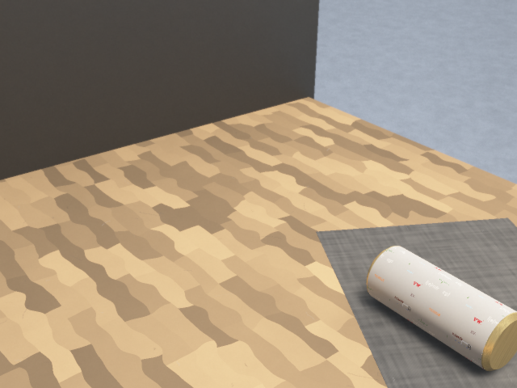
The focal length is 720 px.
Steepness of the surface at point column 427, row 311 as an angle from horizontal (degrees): 74
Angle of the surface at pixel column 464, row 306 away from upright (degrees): 59
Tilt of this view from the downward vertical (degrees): 62
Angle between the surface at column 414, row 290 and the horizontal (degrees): 54
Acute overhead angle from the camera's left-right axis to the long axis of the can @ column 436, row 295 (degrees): 52
